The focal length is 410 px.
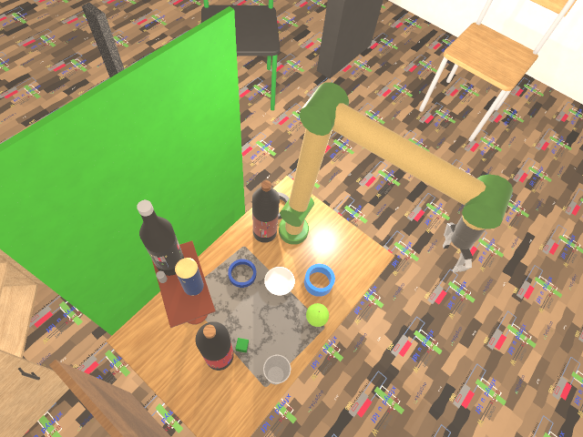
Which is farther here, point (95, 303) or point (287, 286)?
point (95, 303)

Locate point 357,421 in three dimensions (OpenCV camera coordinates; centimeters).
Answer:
(29.1, 89.4, 181.1)

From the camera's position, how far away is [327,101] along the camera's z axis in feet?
2.981

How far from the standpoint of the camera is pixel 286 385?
1.256 m

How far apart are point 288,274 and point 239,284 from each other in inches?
6.77

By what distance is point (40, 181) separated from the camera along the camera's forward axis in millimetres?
1044

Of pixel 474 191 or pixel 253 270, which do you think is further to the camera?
pixel 253 270

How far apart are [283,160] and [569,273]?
67.53 inches

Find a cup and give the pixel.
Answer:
(277, 369)

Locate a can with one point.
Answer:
(189, 276)

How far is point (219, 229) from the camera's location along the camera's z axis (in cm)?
212.7

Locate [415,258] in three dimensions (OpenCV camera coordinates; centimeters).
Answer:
(67.4, 21.5, 222.5)

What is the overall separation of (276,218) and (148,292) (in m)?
0.892

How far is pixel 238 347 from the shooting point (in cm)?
126.8

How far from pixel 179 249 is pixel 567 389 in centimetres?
196.1

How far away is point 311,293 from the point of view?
4.580ft

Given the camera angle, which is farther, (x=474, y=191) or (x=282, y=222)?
(x=282, y=222)

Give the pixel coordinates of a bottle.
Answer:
(215,345)

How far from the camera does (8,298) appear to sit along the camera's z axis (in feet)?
6.395

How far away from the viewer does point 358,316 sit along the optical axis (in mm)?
2044
